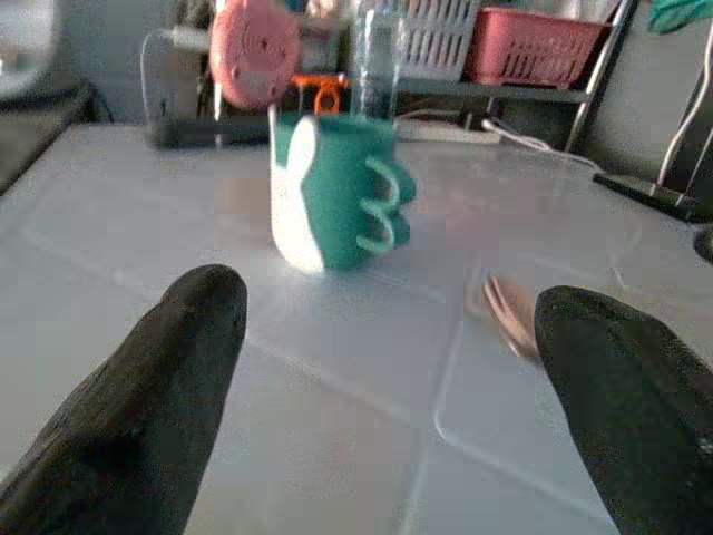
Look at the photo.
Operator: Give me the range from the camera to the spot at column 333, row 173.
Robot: Around 266 millimeters.
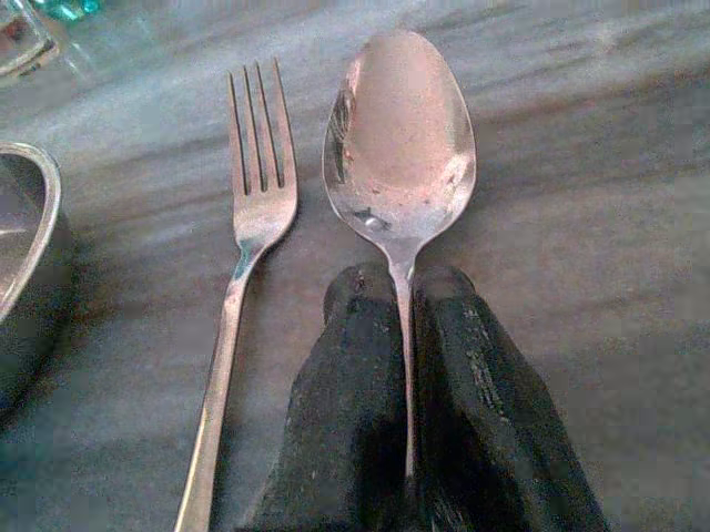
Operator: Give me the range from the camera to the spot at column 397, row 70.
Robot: Around 118 millimeters.
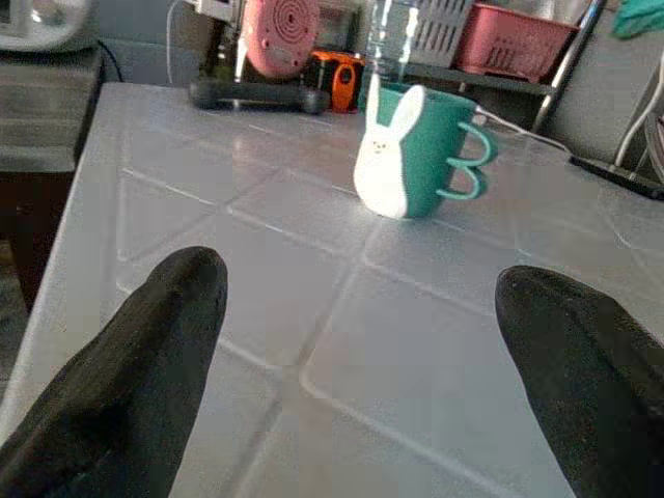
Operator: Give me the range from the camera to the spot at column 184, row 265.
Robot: Around 87 millimeters.
